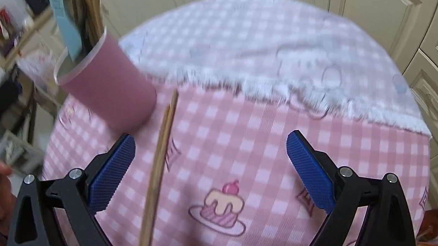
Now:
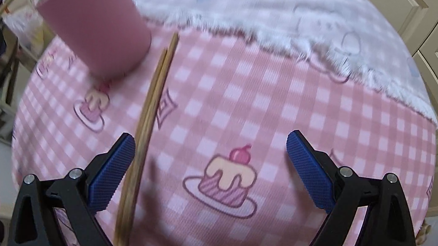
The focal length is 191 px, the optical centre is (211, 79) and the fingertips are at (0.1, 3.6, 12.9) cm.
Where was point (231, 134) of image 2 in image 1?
[223, 173]
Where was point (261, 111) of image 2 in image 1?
[247, 152]
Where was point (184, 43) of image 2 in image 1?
[183, 98]
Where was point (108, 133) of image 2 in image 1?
[129, 175]
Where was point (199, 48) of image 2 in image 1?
[195, 102]
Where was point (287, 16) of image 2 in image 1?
[270, 61]
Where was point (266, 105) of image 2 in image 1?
[251, 146]
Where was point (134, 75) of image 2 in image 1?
[146, 127]
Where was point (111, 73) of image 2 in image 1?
[126, 126]
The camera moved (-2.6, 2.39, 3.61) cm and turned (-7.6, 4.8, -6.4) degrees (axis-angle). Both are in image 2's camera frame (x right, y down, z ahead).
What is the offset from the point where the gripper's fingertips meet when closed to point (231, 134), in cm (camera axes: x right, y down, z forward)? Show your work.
Match in image 1: (223, 173)
Lens distortion: small
Corrected for the turn = (223, 173) rotated by (7.6, -4.8, 6.4) degrees = (198, 143)
Parallax in x = 198 - 231 = -33 px
Pixels from centre = 198 - 211 = -13 px
Depth = (focal length × move right - pixels from centre × move ahead) / parallax = (191 × (-2.6) - (-13) × 3.61) / (-33) = (-496.6 - (-46.93)) / (-33) = -449.67 / (-33) = 13.6 cm
Right of the camera ≈ 1.4 cm
Down from the camera ≈ 4.1 cm
From the fingertips = (right, down, depth) - fingertips = (1.4, 4.1, 13.6) - (0.1, 3.6, 12.9) = (1.3, 0.5, 0.7) cm
Between the fingers? maybe
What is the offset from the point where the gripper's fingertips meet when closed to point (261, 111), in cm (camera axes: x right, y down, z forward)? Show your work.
Match in image 1: (247, 152)
Lens distortion: small
Corrected for the turn = (247, 152) rotated by (7.6, -4.8, 6.4) degrees = (223, 126)
Parallax in x = 223 - 261 = -38 px
Pixels from centre = 223 - 211 = 12 px
Depth = (focal length × move right - pixels from centre × move ahead) / parallax = (191 × (-2.6) - 12 × 3.61) / (-38) = (-496.6 - 43.32) / (-38) = -539.92 / (-38) = 14.2 cm
Right of the camera ≈ 3.9 cm
Down from the camera ≈ 2.4 cm
From the fingertips = (right, down, depth) - fingertips = (3.9, 2.4, 14.2) - (0.1, 3.6, 12.9) = (3.8, -1.2, 1.3) cm
Between the fingers? no
